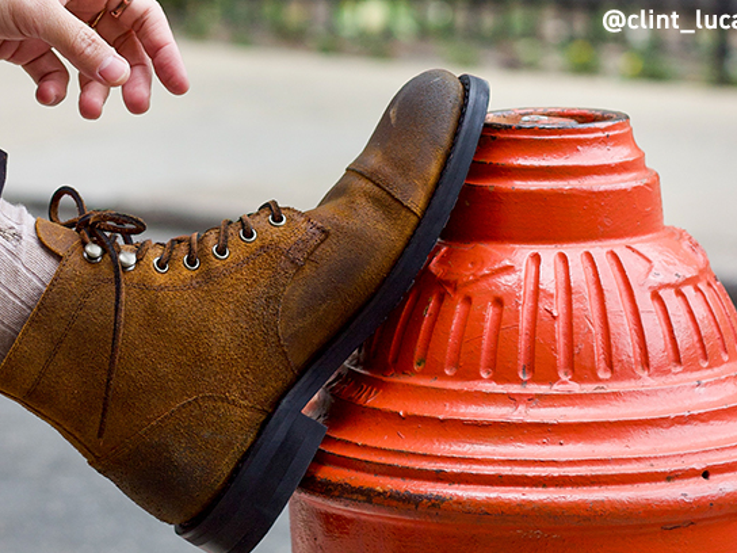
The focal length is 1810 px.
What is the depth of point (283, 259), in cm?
103.4
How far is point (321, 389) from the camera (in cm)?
104.3
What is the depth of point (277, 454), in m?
0.989
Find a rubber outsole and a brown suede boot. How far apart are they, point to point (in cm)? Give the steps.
Rubber outsole: pixel (289, 420), depth ≈ 100.0 cm
Brown suede boot: pixel (235, 323), depth ≈ 102.2 cm
Offset in the image plane ≈ 6.2 cm
Depth offset = 102.2 − 100.0 = 2.2 cm
Total distance = √(offset in the image plane² + depth offset²) = √(6.2² + 2.2²) = 6.6 cm
